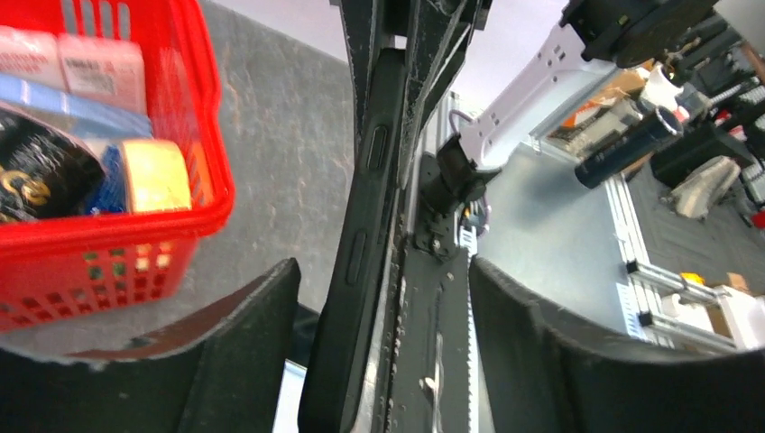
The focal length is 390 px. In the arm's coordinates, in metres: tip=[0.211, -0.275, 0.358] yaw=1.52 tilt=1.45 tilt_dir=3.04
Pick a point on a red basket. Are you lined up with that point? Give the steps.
Red basket: pixel (86, 265)
Going straight down, the gripper lands at: (268, 393)
Gap right in the picture ≈ -0.154 m
Gap up in the picture ≈ 0.051 m
Picture right, in the arm's axes = (cos(yaw), sin(yaw)) = (cos(1.52), sin(1.52)) = (0.051, 0.999)
Picture up, in the arm's axes = (-sin(yaw), cos(yaw)) = (-0.999, 0.051)
Move = gap right × picture right + gap up × picture up = -0.154 × (0.051, 0.999) + 0.051 × (-0.999, 0.051) = (-0.059, -0.151) m
Goal = tip + move = (0.211, -0.275) + (-0.059, -0.151) = (0.152, -0.426) m
Distance to move = √((-0.059)² + (-0.151)²) = 0.162 m
Lined up (within 0.02 m)? 0.162 ≥ 0.02, so no
